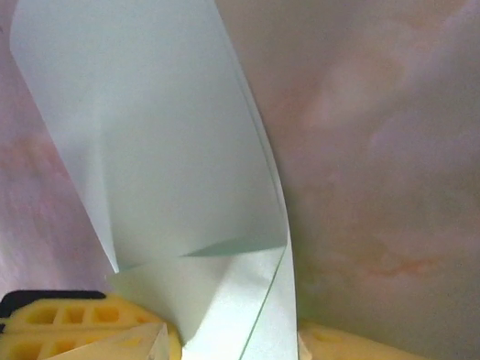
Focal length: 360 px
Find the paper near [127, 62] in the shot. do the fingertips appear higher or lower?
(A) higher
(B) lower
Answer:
B
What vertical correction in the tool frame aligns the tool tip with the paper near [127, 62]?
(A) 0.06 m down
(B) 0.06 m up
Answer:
B
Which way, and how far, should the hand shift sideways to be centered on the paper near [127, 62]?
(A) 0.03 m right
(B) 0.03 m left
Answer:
B
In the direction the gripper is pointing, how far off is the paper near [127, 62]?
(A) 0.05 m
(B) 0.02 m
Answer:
A
